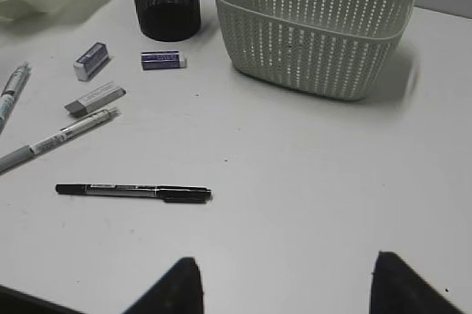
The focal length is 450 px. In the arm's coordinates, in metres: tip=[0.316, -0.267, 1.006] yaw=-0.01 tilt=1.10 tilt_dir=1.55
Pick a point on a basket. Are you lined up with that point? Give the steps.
Basket: at (325, 45)
Spot straight below the gripper: below the image
Error right in the image ≈ 0.046 m
Error up in the image ≈ 0.343 m
Image right, in the arm's axes = (cos(yaw), sin(yaw)) = (cos(-0.01), sin(-0.01)) = (1.000, -0.010)
Image up, in the arm's axes = (-sin(yaw), cos(yaw)) = (0.010, 1.000)
Move = error right * image right + error up * image up = 0.046 * (1.000, -0.010) + 0.343 * (0.010, 1.000) = (0.049, 0.343) m
Target = tip + move = (0.316, -0.267) + (0.049, 0.343) = (0.365, 0.076) m
Distance to move = sqrt(0.049^2 + 0.343^2) = 0.346 m
Lined up (within 0.02 m)? 0.346 >= 0.02, so no
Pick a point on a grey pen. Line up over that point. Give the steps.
Grey pen: at (25, 153)
Spot straight below the gripper: below the image
Error right in the image ≈ -0.236 m
Error up in the image ≈ 0.245 m
Image right, in the arm's axes = (cos(yaw), sin(yaw)) = (cos(-0.01), sin(-0.01)) = (1.000, -0.010)
Image up, in the arm's axes = (-sin(yaw), cos(yaw)) = (0.010, 1.000)
Move = error right * image right + error up * image up = -0.236 * (1.000, -0.010) + 0.245 * (0.010, 1.000) = (-0.234, 0.247) m
Target = tip + move = (0.316, -0.267) + (-0.234, 0.247) = (0.082, -0.020) m
Distance to move = sqrt((-0.234)^2 + 0.247^2) = 0.340 m
Lined up before the move (within 0.02 m)? 0.340 >= 0.02, so no
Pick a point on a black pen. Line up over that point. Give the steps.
Black pen: at (171, 194)
Spot straight below the gripper: below the image
Error right in the image ≈ -0.098 m
Error up in the image ≈ 0.203 m
Image right, in the arm's axes = (cos(yaw), sin(yaw)) = (cos(-0.01), sin(-0.01)) = (1.000, -0.010)
Image up, in the arm's axes = (-sin(yaw), cos(yaw)) = (0.010, 1.000)
Move = error right * image right + error up * image up = -0.098 * (1.000, -0.010) + 0.203 * (0.010, 1.000) = (-0.096, 0.204) m
Target = tip + move = (0.316, -0.267) + (-0.096, 0.204) = (0.220, -0.063) m
Distance to move = sqrt((-0.096)^2 + 0.204^2) = 0.225 m
Lined up before the move (within 0.02 m)? 0.225 >= 0.02, so no
